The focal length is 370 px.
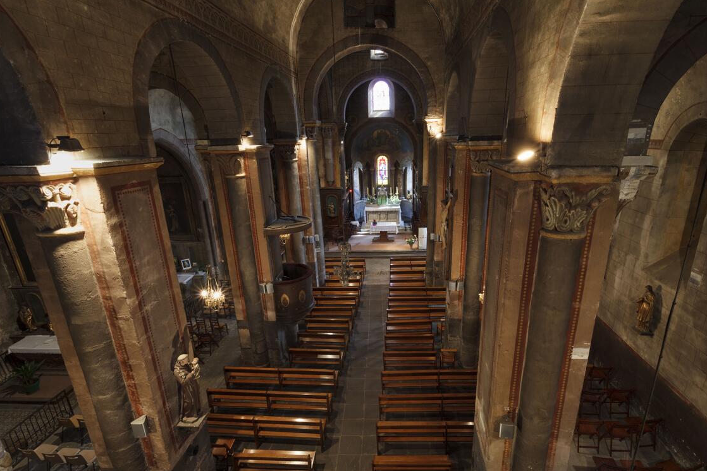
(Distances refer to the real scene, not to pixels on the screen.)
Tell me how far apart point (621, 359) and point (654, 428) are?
81.8 inches

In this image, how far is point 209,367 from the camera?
10897 millimetres

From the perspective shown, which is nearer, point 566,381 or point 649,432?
point 566,381

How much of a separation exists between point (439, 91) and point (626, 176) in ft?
32.0

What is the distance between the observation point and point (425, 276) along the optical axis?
15.0m

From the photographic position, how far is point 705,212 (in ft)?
23.6

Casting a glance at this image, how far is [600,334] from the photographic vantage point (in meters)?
9.84

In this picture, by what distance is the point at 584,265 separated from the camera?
4.43 meters

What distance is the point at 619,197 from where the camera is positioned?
4.30 metres

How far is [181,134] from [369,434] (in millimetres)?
12166

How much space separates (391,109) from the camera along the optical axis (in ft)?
80.9

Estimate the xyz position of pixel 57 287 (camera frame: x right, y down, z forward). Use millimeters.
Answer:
(-3710, 649, 4605)

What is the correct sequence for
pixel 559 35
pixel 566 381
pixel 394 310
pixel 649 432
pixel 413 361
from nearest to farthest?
pixel 559 35 < pixel 566 381 < pixel 649 432 < pixel 413 361 < pixel 394 310

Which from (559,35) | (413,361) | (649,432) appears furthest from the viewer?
(413,361)

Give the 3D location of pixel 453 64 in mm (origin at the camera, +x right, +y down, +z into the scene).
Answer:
(2867, -4906, 10603)

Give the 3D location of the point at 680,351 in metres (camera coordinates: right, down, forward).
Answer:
(6.25, 2.21, 7.07)

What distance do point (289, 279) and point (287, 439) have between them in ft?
13.2

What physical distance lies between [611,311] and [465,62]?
23.7 feet

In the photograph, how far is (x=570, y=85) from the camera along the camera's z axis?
3783 mm

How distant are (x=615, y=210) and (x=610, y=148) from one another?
0.77 m

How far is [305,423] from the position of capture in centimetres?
773

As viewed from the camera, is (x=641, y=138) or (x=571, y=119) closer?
(x=571, y=119)

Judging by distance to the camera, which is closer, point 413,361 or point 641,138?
point 641,138
